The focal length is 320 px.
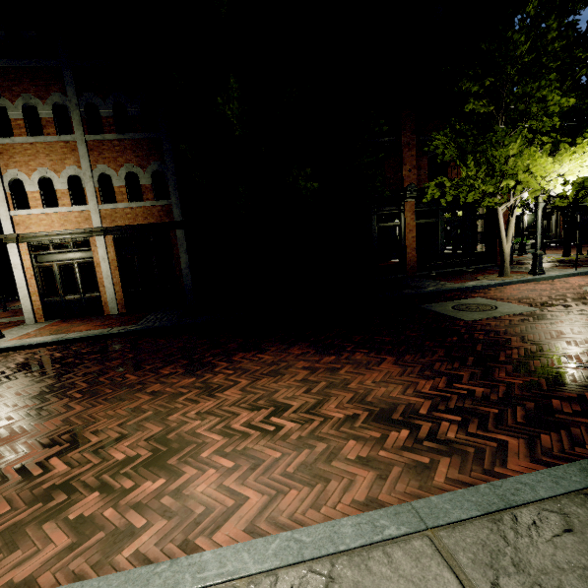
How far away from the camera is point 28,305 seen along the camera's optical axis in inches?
469

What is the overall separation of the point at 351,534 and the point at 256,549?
2.08 feet

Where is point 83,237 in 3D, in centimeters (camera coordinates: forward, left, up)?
(1214, 816, 215)

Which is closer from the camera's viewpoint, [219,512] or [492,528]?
[492,528]

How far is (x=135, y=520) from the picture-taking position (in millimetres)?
2535

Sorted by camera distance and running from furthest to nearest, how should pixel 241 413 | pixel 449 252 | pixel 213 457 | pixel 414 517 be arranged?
pixel 449 252 → pixel 241 413 → pixel 213 457 → pixel 414 517

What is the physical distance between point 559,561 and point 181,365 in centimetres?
572

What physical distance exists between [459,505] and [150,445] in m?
3.14

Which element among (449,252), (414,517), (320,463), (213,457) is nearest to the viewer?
(414,517)

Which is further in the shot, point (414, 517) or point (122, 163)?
point (122, 163)

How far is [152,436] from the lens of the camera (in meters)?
3.75

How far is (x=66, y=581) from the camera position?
2.08 metres

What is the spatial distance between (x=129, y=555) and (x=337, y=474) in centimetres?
173

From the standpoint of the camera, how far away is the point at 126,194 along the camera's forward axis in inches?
483

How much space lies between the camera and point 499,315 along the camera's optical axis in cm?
751

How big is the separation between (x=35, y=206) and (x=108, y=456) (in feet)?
40.4

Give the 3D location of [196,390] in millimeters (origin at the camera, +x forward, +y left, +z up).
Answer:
(4934, 1544, -1535)

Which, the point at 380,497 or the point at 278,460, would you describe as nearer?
the point at 380,497

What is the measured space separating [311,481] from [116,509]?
67.4 inches

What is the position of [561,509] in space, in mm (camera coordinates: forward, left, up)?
(2149, -1831, -1478)

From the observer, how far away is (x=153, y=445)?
11.7ft

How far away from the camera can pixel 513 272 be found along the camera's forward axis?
1341 cm

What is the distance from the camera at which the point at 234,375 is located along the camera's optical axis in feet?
17.7
